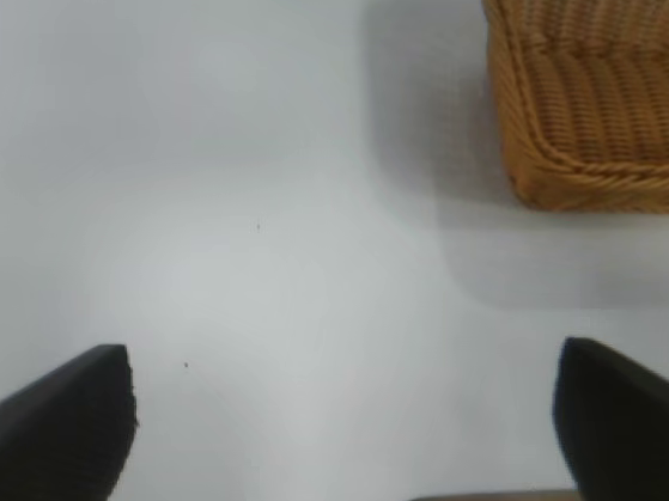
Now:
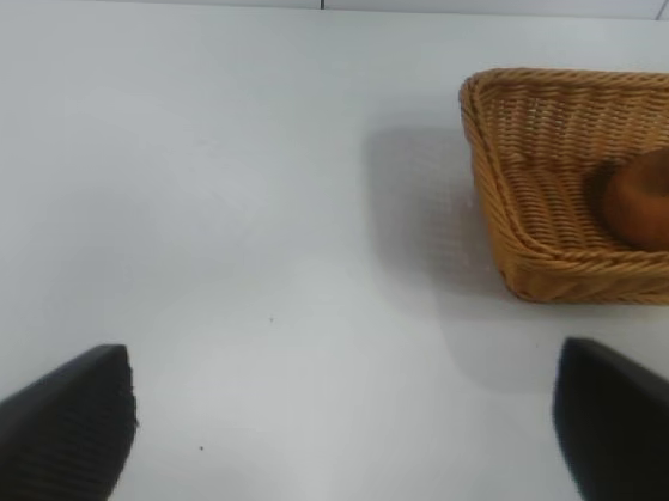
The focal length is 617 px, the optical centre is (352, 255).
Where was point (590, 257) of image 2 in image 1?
[615, 171]
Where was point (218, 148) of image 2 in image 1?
[195, 20]
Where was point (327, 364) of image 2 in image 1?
[318, 276]
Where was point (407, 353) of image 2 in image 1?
[404, 265]
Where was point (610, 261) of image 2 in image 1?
[637, 175]
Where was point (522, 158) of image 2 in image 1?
[544, 39]
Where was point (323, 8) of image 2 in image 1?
out of view
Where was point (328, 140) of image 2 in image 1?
[322, 12]
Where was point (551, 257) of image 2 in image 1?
[571, 170]
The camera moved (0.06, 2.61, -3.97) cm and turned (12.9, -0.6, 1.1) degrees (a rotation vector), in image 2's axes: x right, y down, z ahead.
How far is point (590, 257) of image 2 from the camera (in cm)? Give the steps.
Same point in image 1: (615, 171)
Lens distortion: small
Corrected for the turn = (615, 171) rotated by (-12.9, 0.6, -1.1) degrees = (621, 305)
Parallax in y = 305 - 257 = 48 px
Pixels from centre = 305 - 255 = 50 px
Depth = (focal length * move down - pixels from centre * move ahead) / parallax = (617 * 2.61 - 50 * (-3.97)) / 48 = (1610.37 - (-198.5)) / 48 = 1808.87 / 48 = 37.7 cm
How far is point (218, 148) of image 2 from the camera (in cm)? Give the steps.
Same point in image 1: (195, 20)
Lens distortion: small
Corrected for the turn = (195, 20) rotated by (-12.9, 0.6, -1.1) degrees = (208, 172)
Parallax in y = 172 - 148 = 24 px
Pixels from centre = 172 - 255 = -83 px
Depth = (focal length * move down - pixels from centre * move ahead) / parallax = (617 * 2.61 - (-83) * (-3.97)) / 24 = (1610.37 - 329.51) / 24 = 1280.86 / 24 = 53.4 cm
